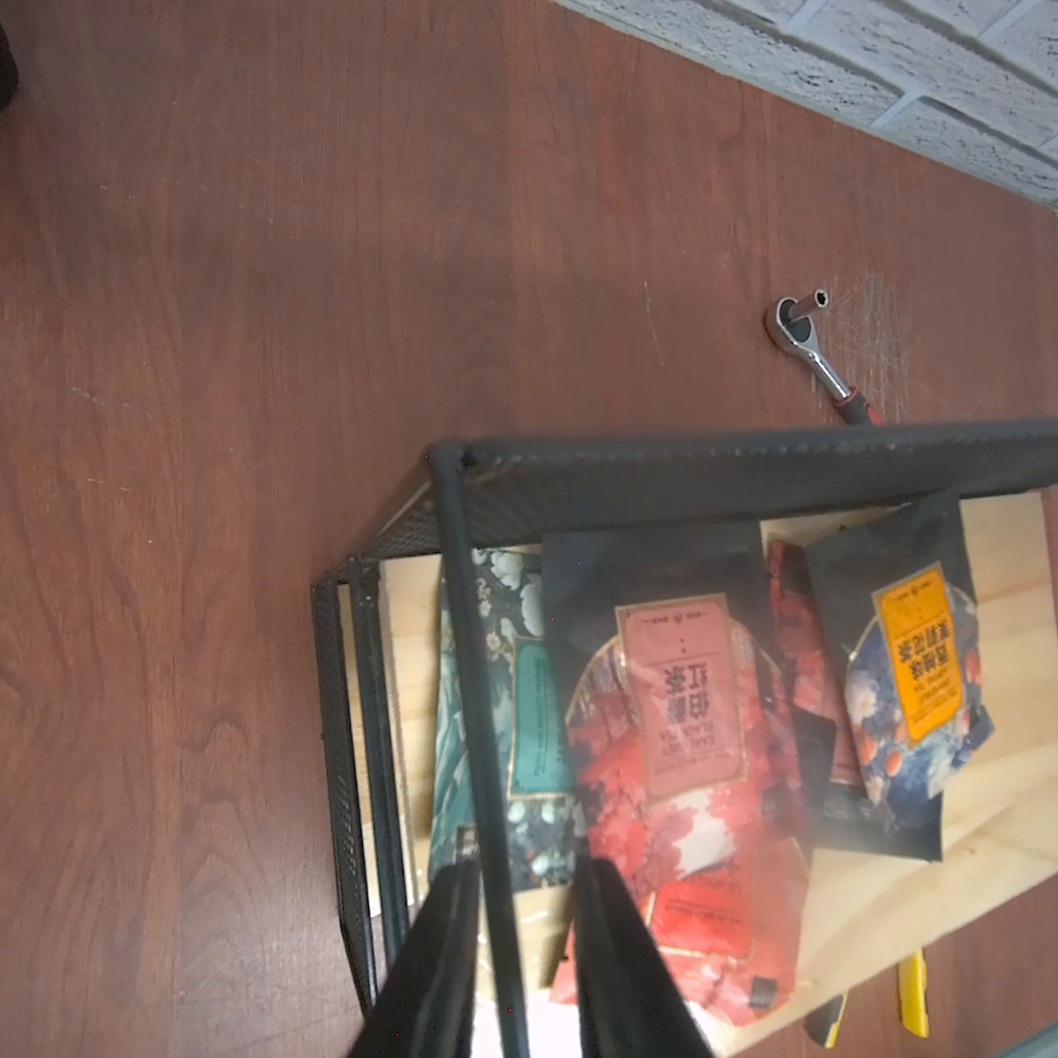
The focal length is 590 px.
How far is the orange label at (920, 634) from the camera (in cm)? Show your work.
True size: about 5.1 cm
Opposite edges: (906, 579), (943, 724)
Size in pixels = sqrt((943 - 906)^2 + (724 - 579)^2) = 150 px
Depth = focal length * true size / size in pixels = 590 * 5.1 / 150 = 20.1 cm
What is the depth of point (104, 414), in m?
0.269
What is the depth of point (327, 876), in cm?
29.3
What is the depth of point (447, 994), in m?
0.070
